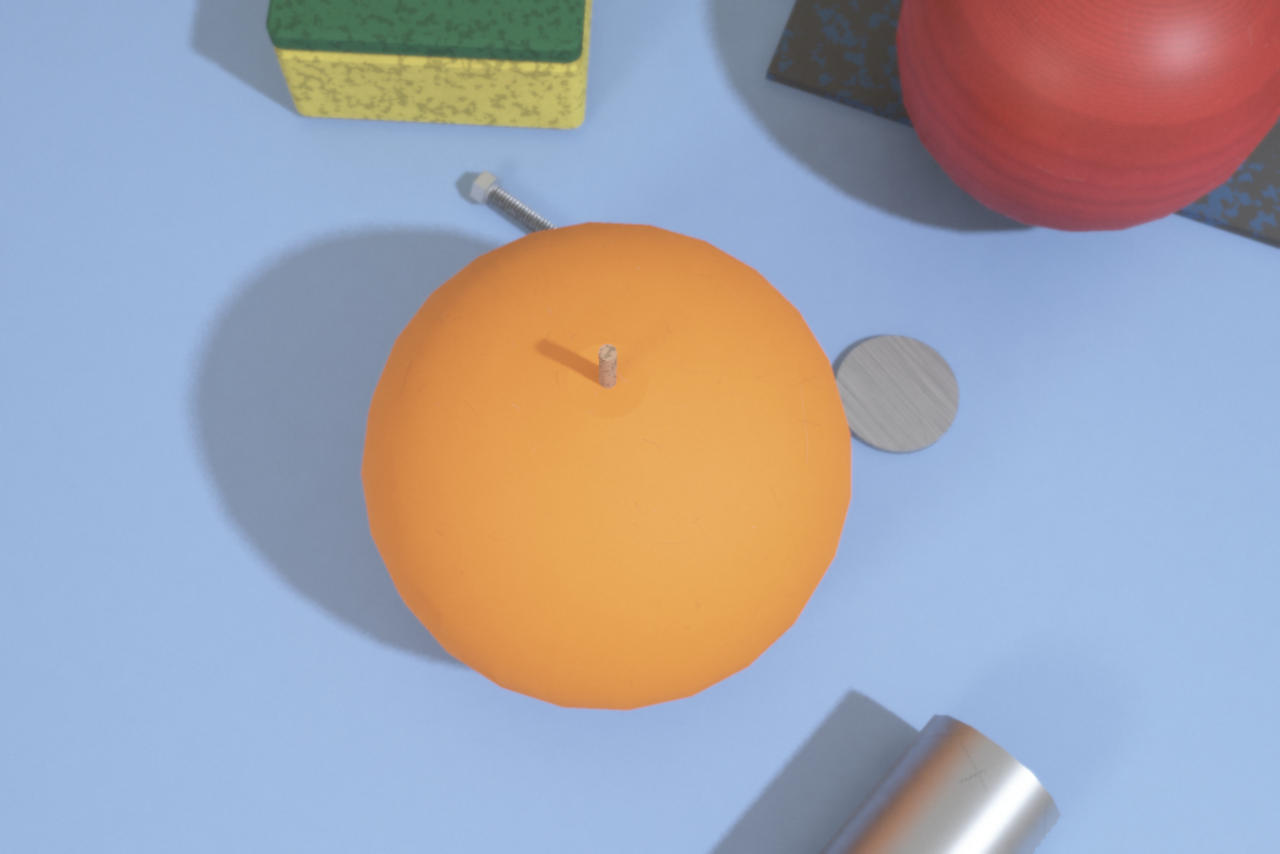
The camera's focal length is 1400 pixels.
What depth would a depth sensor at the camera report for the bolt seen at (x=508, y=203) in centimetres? 28.9 cm
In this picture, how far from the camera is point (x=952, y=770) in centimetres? 23.2 cm
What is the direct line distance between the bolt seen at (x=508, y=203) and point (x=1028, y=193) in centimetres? 10.4 cm
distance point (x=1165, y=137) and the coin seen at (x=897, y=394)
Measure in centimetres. 7.0 cm
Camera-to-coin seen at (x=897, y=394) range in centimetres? 27.9 cm
